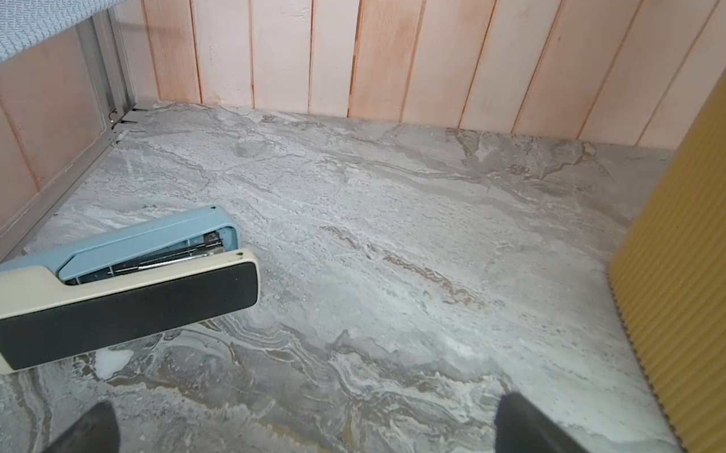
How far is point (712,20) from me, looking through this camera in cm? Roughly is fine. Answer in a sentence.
I'd estimate 43 cm.
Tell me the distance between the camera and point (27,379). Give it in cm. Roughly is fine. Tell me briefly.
Roughly 19 cm.
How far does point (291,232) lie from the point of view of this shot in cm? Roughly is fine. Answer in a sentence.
It's roughly 29 cm from the lens.
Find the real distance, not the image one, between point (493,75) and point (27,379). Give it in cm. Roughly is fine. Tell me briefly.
48 cm
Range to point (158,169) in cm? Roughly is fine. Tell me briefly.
Looks like 33 cm.
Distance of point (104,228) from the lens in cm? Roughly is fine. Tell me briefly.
27 cm or so.
